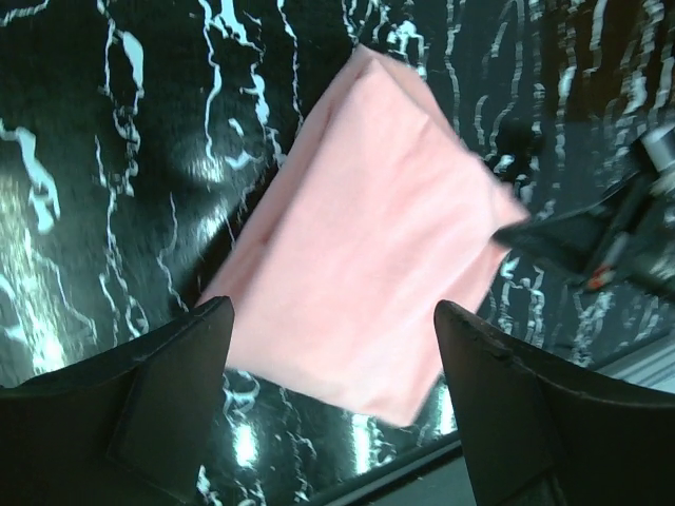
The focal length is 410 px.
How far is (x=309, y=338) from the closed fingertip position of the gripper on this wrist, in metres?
0.132

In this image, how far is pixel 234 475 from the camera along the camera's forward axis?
0.326m

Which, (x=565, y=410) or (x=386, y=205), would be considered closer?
(x=565, y=410)

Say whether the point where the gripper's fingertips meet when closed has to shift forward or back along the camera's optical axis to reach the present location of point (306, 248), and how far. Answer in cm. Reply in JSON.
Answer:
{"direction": "forward", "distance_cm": 10.6}

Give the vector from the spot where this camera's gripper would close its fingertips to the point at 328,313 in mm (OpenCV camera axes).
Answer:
(-5, 19, 131)

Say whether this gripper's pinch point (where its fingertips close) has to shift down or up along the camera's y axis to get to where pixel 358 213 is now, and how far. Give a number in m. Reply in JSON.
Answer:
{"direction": "up", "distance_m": 0.048}

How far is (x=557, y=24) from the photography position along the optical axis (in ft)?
1.181

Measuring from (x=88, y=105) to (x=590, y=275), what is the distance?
0.364 meters

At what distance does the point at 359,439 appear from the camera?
1.254 feet

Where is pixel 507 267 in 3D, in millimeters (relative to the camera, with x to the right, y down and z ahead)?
(172, 11, 418)

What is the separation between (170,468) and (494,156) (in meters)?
0.353

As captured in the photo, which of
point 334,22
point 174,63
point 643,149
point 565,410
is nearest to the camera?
point 565,410

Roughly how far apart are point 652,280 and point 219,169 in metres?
0.338

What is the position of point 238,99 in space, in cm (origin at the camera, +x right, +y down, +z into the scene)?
(-6.1, -9.6, 25.0)

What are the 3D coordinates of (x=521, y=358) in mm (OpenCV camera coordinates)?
(41, 23, 91)

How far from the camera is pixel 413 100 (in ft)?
0.907

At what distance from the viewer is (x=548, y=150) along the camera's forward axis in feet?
1.311

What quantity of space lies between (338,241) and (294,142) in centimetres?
7.0

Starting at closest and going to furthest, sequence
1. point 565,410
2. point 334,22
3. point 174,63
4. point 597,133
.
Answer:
point 565,410 < point 174,63 < point 334,22 < point 597,133

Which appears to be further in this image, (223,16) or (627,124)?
(627,124)

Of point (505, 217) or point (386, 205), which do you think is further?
point (505, 217)

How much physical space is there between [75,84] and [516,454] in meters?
0.250

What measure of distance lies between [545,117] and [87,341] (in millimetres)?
417

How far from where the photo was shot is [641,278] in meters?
0.325

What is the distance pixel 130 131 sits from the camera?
227 mm

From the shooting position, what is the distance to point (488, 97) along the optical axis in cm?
34.5

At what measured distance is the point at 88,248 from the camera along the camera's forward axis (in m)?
0.233
